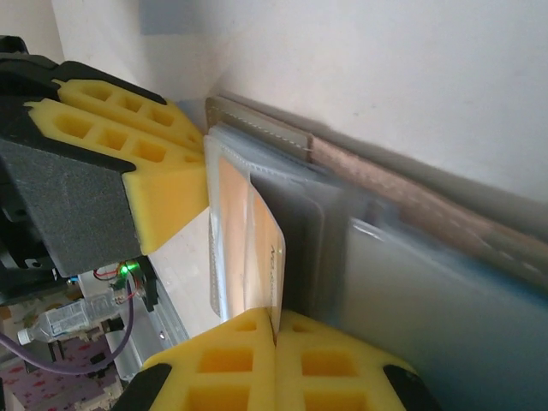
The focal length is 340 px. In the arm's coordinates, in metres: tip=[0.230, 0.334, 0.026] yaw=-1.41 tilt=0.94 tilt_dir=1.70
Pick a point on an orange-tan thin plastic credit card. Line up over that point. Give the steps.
Orange-tan thin plastic credit card: pixel (257, 248)
Where the gripper would land: (298, 314)
Error right in the picture ≈ -0.010 m
Error up in the picture ≈ 0.020 m
Picture right, in the arm's axes = (cos(yaw), sin(yaw)) = (cos(-1.41), sin(-1.41)) = (0.160, -0.987)
Picture up, in the arm's axes = (-sin(yaw), cos(yaw)) = (0.987, 0.160)
Move = error right × picture right + error up × picture up = -0.010 × (0.160, -0.987) + 0.020 × (0.987, 0.160) = (0.018, 0.013) m
New position = tip + move = (0.230, 0.334) + (0.018, 0.013) = (0.248, 0.347) m
Distance to move = √(0.018² + 0.013²) = 0.022 m
Lined up before the move (within 0.02 m)? 0.022 ≥ 0.02, so no
